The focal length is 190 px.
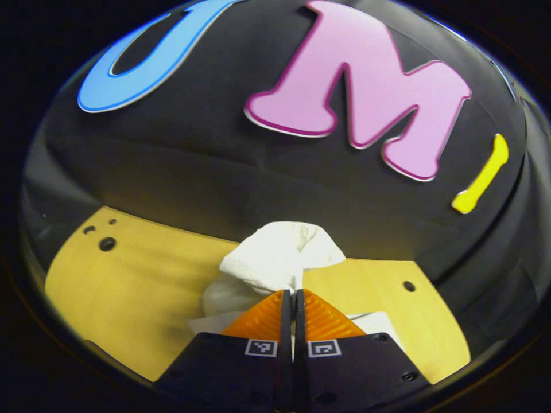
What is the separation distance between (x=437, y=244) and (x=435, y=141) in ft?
1.425

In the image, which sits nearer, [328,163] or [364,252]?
[328,163]

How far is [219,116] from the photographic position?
21.3 cm

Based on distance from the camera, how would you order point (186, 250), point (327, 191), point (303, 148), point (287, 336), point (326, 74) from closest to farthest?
point (287, 336), point (326, 74), point (303, 148), point (327, 191), point (186, 250)

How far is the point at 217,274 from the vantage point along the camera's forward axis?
1.143 ft

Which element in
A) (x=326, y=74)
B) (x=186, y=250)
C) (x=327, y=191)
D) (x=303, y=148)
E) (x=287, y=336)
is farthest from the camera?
(x=186, y=250)

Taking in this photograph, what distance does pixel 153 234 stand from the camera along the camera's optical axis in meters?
0.388

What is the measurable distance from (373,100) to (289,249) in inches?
9.61

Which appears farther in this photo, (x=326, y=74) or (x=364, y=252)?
(x=364, y=252)

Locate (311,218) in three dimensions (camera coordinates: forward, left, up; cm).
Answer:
(34.5, -6.9, -2.7)

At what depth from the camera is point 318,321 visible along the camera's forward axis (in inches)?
3.39

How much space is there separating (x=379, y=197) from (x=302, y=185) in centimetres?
14.8

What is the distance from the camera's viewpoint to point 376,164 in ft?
0.831

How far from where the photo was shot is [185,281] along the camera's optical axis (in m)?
0.309

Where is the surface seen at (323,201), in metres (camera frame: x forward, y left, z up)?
(0.312, -0.083, 0.010)

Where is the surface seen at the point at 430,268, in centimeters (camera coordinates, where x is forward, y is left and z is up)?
(51.6, -63.5, -29.5)

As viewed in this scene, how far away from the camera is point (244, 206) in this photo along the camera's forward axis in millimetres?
333

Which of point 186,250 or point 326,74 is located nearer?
point 326,74

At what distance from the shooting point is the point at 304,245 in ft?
0.614

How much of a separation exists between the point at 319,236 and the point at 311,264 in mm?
35

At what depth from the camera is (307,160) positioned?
259mm

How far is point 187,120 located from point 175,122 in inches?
0.82

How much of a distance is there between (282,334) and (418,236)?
1.661ft
